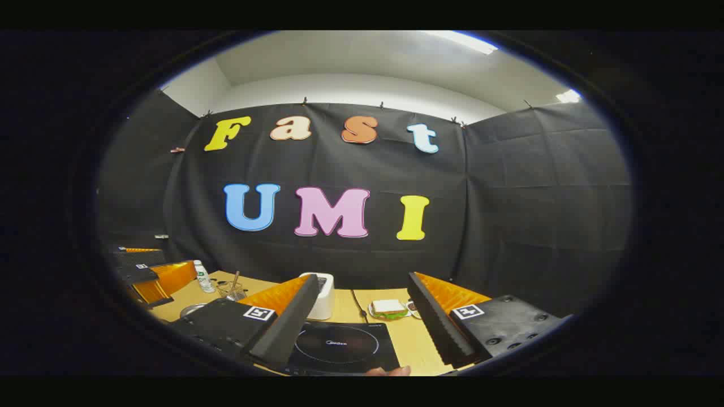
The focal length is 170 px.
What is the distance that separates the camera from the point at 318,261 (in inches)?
32.19

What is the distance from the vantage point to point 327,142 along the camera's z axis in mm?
792

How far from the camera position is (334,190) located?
809 mm

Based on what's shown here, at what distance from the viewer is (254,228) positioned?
777mm

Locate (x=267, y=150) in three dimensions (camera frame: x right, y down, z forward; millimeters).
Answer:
(-519, -418, 756)

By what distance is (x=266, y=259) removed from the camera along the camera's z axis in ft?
2.579

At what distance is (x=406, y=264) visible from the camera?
867 millimetres

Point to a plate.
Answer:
[371,313]

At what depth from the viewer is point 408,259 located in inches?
34.10

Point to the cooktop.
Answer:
(339,348)

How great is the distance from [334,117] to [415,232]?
840 millimetres

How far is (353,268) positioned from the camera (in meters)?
0.834

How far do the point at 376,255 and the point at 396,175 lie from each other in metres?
0.468

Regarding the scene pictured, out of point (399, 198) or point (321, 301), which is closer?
point (321, 301)

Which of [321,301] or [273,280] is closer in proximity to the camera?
[321,301]

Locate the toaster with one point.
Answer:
[323,296]

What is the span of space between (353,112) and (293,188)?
59.3cm

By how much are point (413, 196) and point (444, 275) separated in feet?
1.924

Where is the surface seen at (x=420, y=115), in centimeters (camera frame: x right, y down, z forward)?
(36.9, -73.2, 84.2)
